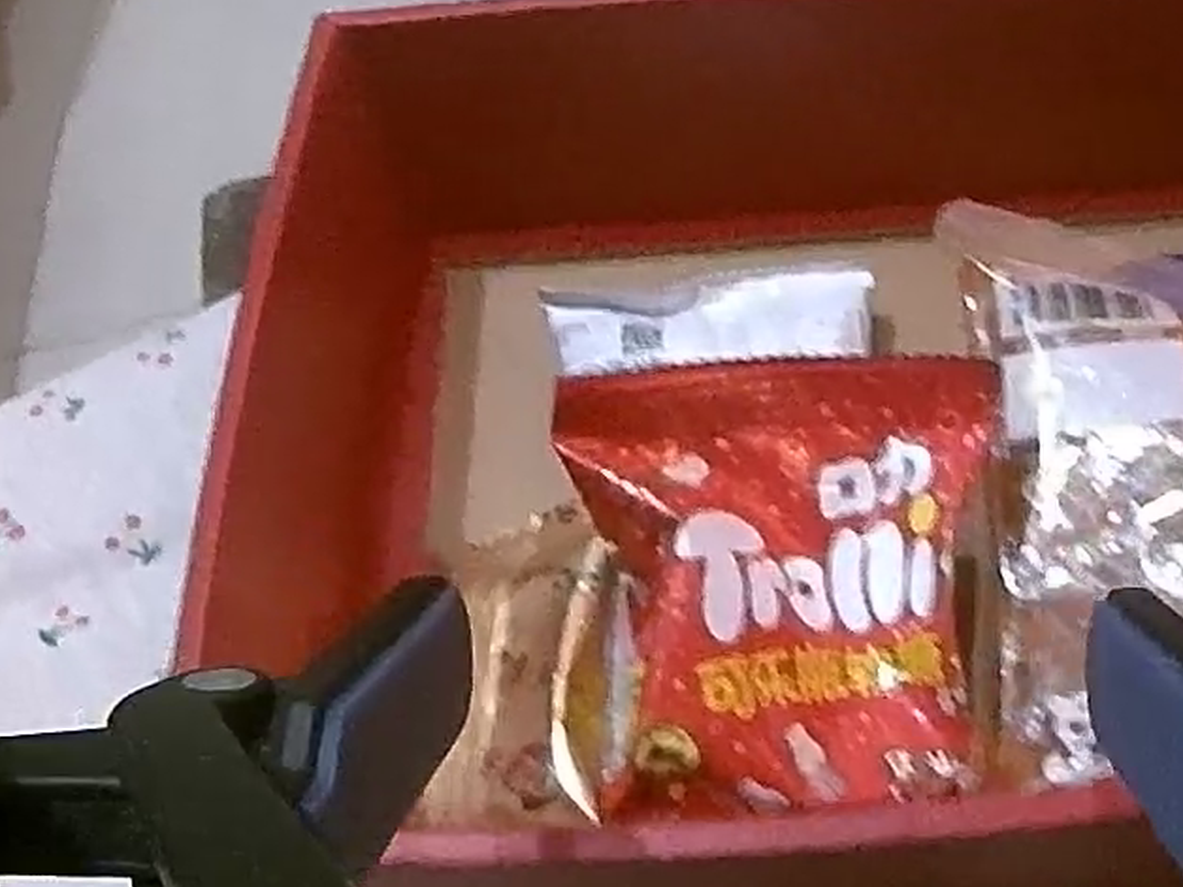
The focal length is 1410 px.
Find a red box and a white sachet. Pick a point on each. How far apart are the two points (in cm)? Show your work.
Red box: pixel (907, 85), depth: about 31.5 cm
White sachet: pixel (709, 321), depth: about 29.5 cm
Offset in the image plane: about 6.8 cm
Depth offset = 31.5 - 29.5 = 2.0 cm
Total distance = sqrt(offset in the image plane^2 + depth offset^2) = sqrt(6.8^2 + 2.0^2) = 7.1 cm
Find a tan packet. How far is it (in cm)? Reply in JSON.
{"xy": [520, 688], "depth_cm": 23.2}
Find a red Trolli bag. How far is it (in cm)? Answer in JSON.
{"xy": [794, 575], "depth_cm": 23.9}
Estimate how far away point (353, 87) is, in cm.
29.6
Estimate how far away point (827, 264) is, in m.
0.311
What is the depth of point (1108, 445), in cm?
25.4
